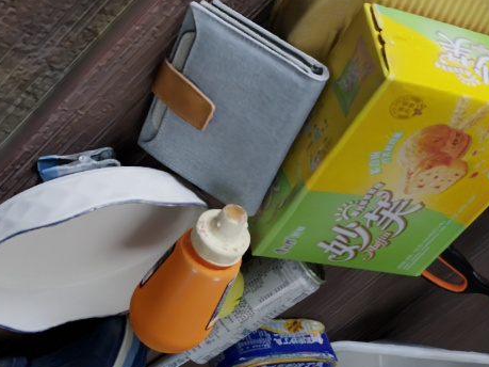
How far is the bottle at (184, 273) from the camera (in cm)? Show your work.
Opposite edges: (247, 214), (141, 340)
Actual size ≈ 12.3 cm
Size in pixels = √((247 − 141)² + (340 − 214)²) = 165 px
Focal length ≈ 980 px
Distance = focal length × actual size / size in pixels = 980 × 12.3 / 165 = 73.1 cm
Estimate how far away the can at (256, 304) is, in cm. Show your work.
Opposite edges: (186, 356), (320, 266)
Actual size ≈ 15.0 cm
Size in pixels = √((320 − 186)² + (356 − 266)²) = 161 px
Distance = focal length × actual size / size in pixels = 980 × 15.0 / 161 = 91.3 cm
